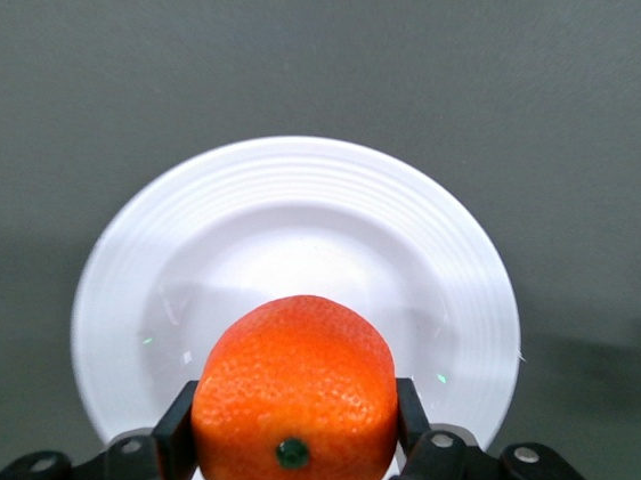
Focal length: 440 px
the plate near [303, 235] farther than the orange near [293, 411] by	0.107 meters
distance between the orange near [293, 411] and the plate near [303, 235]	0.117 meters
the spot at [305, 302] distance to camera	0.149 meters
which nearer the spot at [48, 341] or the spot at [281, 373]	the spot at [281, 373]
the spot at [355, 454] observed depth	0.119 meters
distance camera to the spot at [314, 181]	0.213 meters
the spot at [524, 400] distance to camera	0.261 meters
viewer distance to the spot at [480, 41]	0.215 meters
